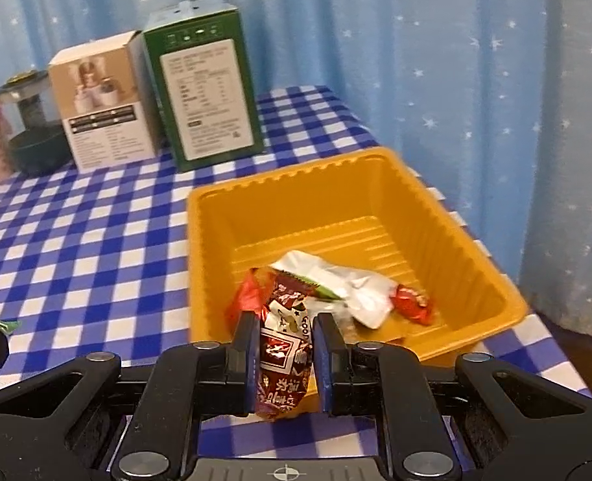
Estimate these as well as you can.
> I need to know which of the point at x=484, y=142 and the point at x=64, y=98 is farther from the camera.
That would be the point at x=484, y=142.
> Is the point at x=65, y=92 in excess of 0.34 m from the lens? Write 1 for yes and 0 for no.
1
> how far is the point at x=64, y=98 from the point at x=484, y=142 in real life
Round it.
Roughly 0.84 m in a straight line.
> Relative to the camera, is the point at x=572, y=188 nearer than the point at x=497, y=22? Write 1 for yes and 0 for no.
0
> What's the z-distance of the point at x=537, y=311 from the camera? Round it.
About 1.28 m from the camera.
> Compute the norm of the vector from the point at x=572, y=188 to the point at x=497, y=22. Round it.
~0.43 m
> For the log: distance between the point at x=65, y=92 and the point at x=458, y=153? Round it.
I'd say 0.78 m.
